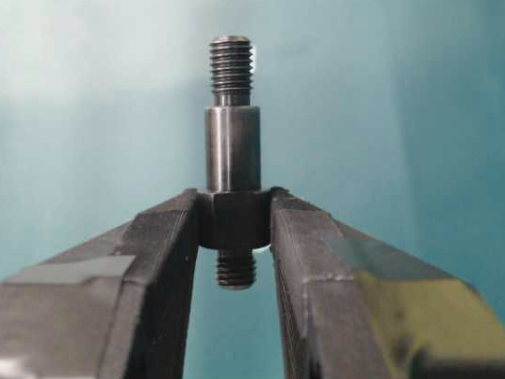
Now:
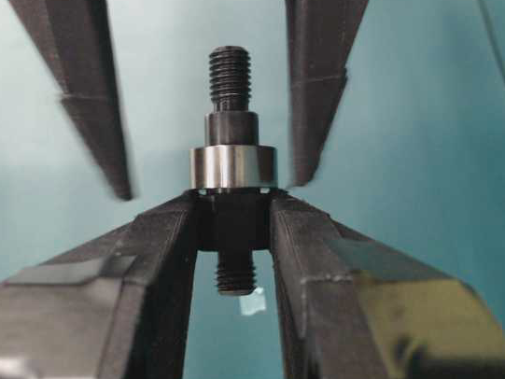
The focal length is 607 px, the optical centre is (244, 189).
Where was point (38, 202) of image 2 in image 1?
[44, 134]
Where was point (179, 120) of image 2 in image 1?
[188, 52]
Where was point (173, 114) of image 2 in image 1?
[182, 45]
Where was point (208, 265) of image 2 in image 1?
hidden
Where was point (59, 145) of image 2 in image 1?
[64, 76]
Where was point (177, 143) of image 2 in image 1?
[186, 75]
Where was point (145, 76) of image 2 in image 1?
[153, 5]
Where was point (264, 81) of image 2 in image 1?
[277, 12]
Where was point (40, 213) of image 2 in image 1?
[46, 145]
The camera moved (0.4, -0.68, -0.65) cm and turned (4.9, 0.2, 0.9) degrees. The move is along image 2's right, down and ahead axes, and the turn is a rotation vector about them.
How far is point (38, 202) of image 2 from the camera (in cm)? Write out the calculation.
Match in image 1: (44, 134)
Lens distortion: small
Without the rotation = (44, 134) rotated by (-4.9, -0.2, -0.9) degrees = (42, 189)
Shift in y = 189 - 202 = -13 px
Pixels from centre = 189 - 189 = 0 px
Depth = (focal length × move down - pixels from centre × move ahead) / shift = (607 × (-0.68) - 0 × (-0.65)) / (-13) = (-412.76 - 0) / (-13) = -412.76 / (-13) = 31.8 cm
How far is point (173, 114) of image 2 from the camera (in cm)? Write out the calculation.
Match in image 1: (182, 45)
Lens distortion: small
Without the rotation = (182, 45) rotated by (-4.9, -0.2, -0.9) degrees = (179, 100)
Shift in y = 100 - 114 = -14 px
Pixels from centre = 100 - 189 = -89 px
Depth = (focal length × move down - pixels from centre × move ahead) / shift = (607 × (-0.68) - (-89) × (-0.65)) / (-14) = (-412.76 - 57.85) / (-14) = -470.61 / (-14) = 33.6 cm
